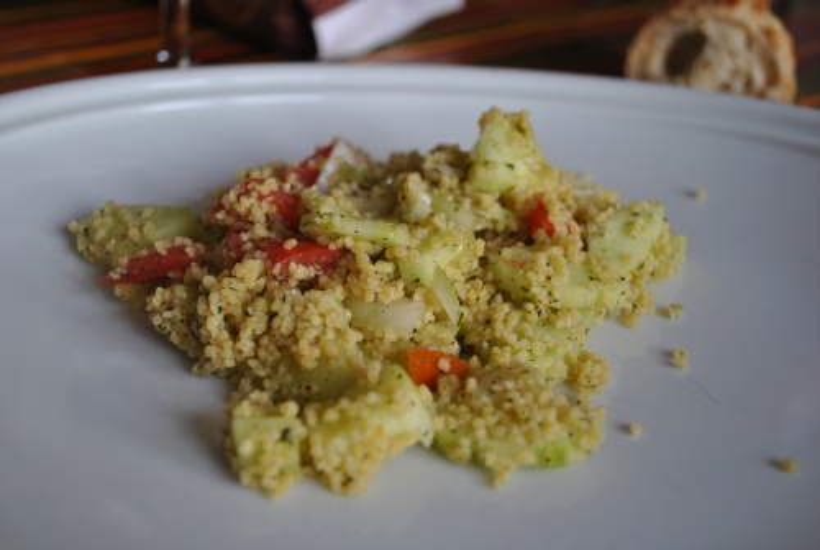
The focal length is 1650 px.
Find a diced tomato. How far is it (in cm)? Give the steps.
Location: (286, 252)
Endpoints: (225, 243), (340, 260)
Apparent size = √((340 - 225)² + (260 - 243)²) = 116 px
Real size ≈ 2.3 cm
Depth = focal length · real size / apparent size = 1650 · 2.3 / 116 = 32.7 cm
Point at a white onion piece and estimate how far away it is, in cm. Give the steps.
Location: (386, 314)
Endpoints: (345, 306), (423, 319)
Apparent size = √((423 - 345)² + (319 - 306)²) = 79 px
Real size ≈ 1.5 cm
Depth = focal length · real size / apparent size = 1650 · 1.5 / 79 = 31.3 cm
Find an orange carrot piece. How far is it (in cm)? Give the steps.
Location: (432, 366)
Endpoints: (407, 365), (468, 366)
Apparent size = √((468 - 407)² + (366 - 365)²) = 61 px
Real size ≈ 1.2 cm
Depth = focal length · real size / apparent size = 1650 · 1.2 / 61 = 32.5 cm
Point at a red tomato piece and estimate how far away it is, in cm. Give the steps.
Location: (156, 265)
Endpoints: (100, 281), (200, 252)
Apparent size = √((200 - 100)² + (281 - 252)²) = 104 px
Real size ≈ 2.1 cm
Depth = focal length · real size / apparent size = 1650 · 2.1 / 104 = 33.3 cm
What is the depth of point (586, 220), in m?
0.354
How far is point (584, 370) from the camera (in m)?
0.325
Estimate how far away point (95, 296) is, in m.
0.343
